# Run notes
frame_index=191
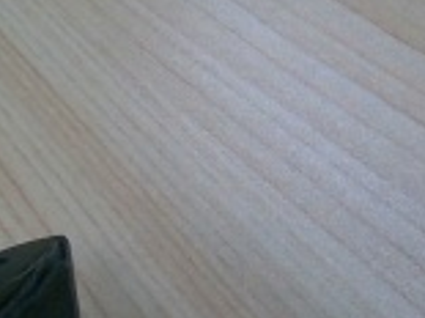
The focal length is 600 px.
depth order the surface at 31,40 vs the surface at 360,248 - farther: The surface at 31,40
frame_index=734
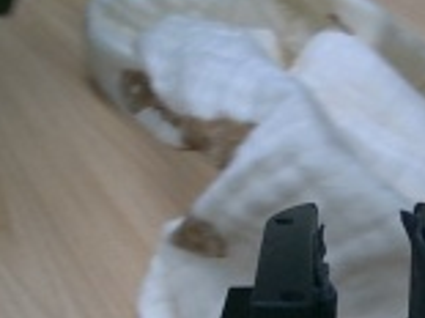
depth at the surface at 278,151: 14.0 cm
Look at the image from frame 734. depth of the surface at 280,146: 13.9 cm
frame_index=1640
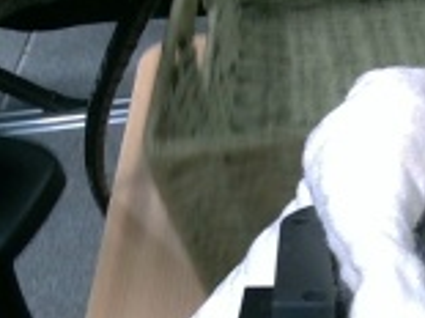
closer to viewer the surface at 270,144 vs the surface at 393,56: The surface at 270,144
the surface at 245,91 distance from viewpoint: 41.7 cm
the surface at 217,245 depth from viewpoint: 26.5 cm
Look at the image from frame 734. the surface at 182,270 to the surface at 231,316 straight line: 11.9 cm
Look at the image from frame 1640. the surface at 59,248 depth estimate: 125.6 cm
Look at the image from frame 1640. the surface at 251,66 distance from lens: 43.3 cm
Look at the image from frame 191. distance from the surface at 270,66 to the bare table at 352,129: 2.3 cm
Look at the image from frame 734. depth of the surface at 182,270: 19.8 cm
